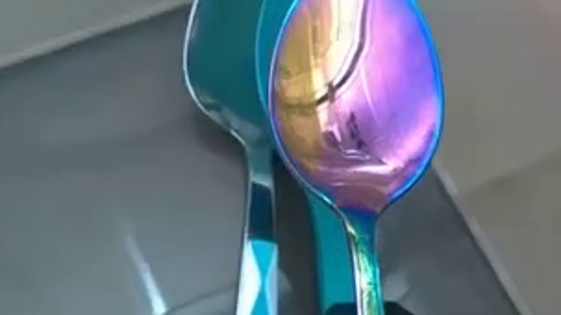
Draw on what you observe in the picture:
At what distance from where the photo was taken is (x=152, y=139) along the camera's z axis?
15.3 cm

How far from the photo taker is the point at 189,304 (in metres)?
0.137

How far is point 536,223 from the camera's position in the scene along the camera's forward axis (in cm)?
15.6

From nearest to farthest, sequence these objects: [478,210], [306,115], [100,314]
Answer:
[306,115], [100,314], [478,210]

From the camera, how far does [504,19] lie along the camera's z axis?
18.2 cm

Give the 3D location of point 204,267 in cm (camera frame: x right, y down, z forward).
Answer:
(-1.8, 2.6, 14.1)

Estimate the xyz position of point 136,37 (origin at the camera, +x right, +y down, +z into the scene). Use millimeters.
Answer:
(-38, -31, 164)

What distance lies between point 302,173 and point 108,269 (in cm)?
5.9

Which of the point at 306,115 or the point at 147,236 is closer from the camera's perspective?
the point at 306,115

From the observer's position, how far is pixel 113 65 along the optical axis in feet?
0.524

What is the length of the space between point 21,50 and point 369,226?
10.6 centimetres

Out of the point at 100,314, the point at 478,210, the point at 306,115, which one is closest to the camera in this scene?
the point at 306,115

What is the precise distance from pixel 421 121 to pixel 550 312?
0.073m

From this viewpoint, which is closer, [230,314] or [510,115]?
[230,314]

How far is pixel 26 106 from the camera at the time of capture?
0.153m

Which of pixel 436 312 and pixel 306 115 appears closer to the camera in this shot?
pixel 306 115

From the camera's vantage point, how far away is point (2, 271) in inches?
5.36

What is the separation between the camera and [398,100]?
0.110 m

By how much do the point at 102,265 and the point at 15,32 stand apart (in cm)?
6.7

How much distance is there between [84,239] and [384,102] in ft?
0.254

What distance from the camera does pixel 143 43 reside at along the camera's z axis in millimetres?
163

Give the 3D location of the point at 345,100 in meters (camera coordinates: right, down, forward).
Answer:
(0.012, -0.010, 0.109)

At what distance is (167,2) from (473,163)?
9.4 cm
